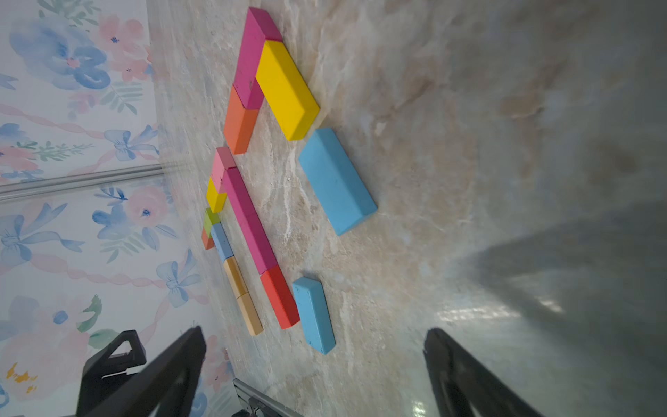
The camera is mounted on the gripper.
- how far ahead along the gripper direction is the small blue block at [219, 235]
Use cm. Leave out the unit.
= 26.6
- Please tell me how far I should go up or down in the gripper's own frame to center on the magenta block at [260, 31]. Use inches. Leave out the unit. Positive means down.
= -4.6
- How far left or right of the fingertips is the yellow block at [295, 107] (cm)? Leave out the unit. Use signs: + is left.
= 1.7
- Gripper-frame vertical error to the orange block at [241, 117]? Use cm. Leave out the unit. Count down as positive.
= -6.2
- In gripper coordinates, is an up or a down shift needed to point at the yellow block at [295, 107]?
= up
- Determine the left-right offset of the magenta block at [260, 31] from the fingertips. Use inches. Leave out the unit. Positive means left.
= 1.6
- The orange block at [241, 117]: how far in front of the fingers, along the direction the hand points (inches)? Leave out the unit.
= 6.4
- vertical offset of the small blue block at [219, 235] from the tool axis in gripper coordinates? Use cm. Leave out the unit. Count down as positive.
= 12.3
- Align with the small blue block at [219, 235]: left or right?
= left
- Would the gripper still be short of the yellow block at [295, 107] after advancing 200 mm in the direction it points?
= Nope.
